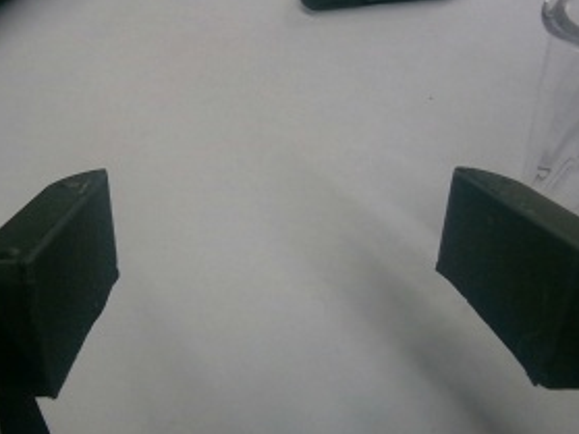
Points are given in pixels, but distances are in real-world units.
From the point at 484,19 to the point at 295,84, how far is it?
3.10 inches

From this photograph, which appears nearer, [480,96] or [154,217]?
[480,96]

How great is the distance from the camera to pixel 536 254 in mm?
79

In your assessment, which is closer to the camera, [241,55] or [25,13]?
[241,55]

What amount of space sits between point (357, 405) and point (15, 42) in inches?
12.94

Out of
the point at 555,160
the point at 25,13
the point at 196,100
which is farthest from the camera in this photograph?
the point at 25,13

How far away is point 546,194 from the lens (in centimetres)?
14.4

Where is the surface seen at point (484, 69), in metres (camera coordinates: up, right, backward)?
(0.055, 0.072, -0.174)

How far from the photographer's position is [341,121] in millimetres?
182

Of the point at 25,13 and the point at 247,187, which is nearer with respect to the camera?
the point at 247,187

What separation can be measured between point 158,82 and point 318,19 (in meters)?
0.087

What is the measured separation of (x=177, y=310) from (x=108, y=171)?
0.086 meters

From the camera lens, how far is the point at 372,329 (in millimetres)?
142

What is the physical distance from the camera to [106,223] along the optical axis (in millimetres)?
93

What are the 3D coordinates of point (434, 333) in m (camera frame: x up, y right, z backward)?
(-0.034, 0.042, -0.136)

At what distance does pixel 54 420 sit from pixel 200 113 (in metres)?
0.141

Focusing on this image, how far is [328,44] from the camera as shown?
0.204 metres

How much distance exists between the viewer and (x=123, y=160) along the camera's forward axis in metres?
0.212

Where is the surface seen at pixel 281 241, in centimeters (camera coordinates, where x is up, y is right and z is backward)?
(-0.9, -0.3, -16.6)

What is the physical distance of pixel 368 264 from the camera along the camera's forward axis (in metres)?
0.152

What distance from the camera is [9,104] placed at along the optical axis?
0.268m

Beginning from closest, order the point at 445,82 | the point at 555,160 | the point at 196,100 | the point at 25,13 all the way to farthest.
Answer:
1. the point at 555,160
2. the point at 445,82
3. the point at 196,100
4. the point at 25,13

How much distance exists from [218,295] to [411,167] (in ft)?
0.272
